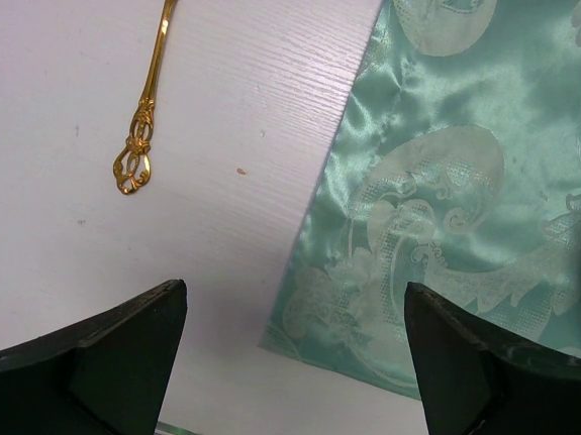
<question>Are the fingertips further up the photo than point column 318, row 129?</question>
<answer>no</answer>
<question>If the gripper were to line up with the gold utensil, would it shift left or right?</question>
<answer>left</answer>
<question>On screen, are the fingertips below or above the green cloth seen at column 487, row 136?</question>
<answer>below</answer>
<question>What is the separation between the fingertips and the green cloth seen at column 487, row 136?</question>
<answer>7.5 in</answer>
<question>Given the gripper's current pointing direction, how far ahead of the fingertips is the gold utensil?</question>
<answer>5.0 in</answer>
